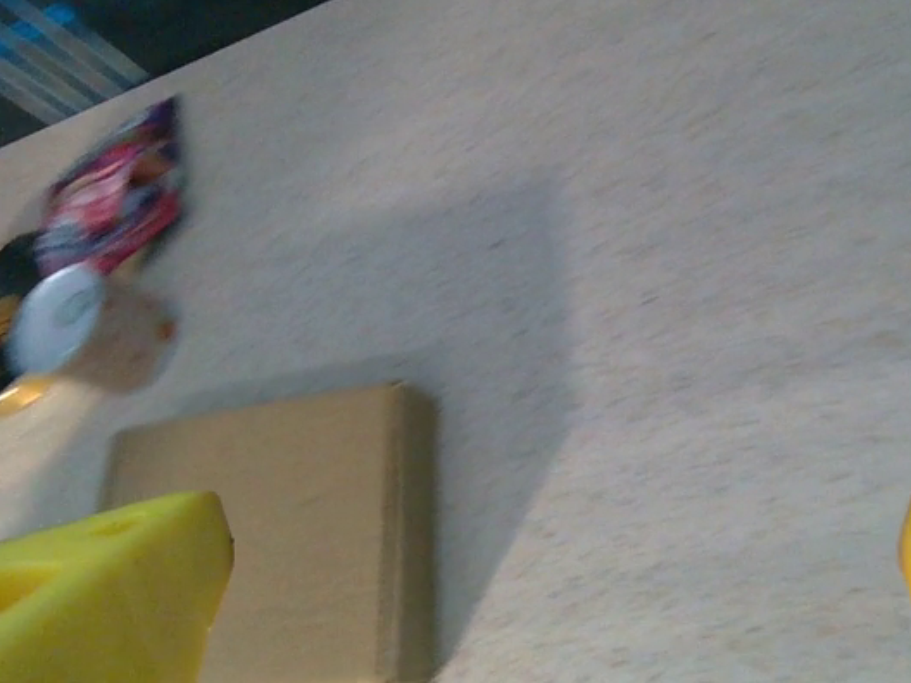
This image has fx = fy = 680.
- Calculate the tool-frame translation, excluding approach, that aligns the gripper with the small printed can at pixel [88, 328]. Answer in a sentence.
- The in-plane displacement from the gripper axis to the small printed can at pixel [88, 328] amounts to 0.295 metres left and 0.144 metres down.
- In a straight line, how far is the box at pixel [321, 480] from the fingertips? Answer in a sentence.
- The box is located 0.284 metres from the end effector's fingertips.
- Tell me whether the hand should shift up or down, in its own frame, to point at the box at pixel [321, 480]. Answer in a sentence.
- For pointing at the box at pixel [321, 480], the required vertical shift in the gripper's frame is down.
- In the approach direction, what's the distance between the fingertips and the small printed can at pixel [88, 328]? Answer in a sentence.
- The small printed can at pixel [88, 328] lies ahead of the gripper tips, along the gripper axis, by 0.294 metres.
